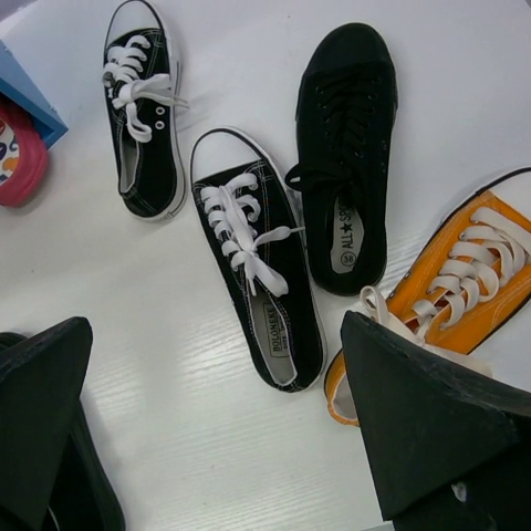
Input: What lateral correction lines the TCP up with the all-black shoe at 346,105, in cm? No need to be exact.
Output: Probably 10 cm right.
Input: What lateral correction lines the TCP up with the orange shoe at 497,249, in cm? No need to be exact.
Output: Probably 20 cm right.
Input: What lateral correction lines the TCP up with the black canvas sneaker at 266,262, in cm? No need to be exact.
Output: Probably 4 cm right.
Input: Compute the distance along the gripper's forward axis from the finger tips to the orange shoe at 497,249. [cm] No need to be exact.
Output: Around 13 cm to go.
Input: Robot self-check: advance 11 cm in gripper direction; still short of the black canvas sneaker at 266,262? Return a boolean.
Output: True
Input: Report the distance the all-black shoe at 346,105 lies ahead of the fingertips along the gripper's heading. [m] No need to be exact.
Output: 0.26 m or so.
